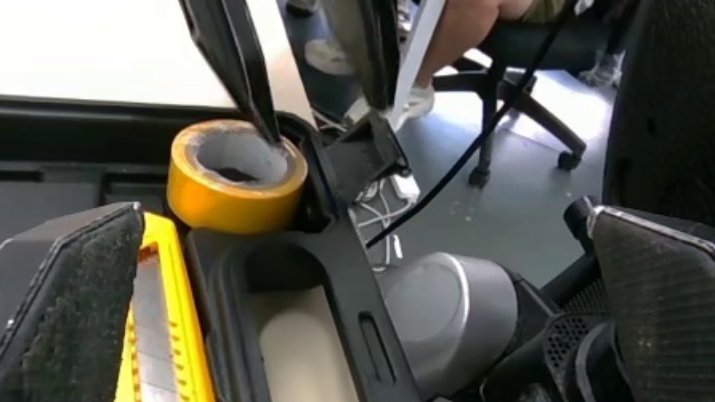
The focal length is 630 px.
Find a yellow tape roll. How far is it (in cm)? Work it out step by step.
Position in the image: (234, 184)
Edges: (171, 169), (301, 185)
Size in pixels = √((301 - 171)² + (185 - 169)²) = 131 px
True size ≈ 4.5 cm
Distance from the camera = focal length · true size / size in pixels = 630 · 4.5 / 131 = 21.6 cm
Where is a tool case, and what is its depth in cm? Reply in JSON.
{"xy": [36, 168], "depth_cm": 22.8}
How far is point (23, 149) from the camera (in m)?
0.225
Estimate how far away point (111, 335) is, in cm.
8.6
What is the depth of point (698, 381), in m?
0.074
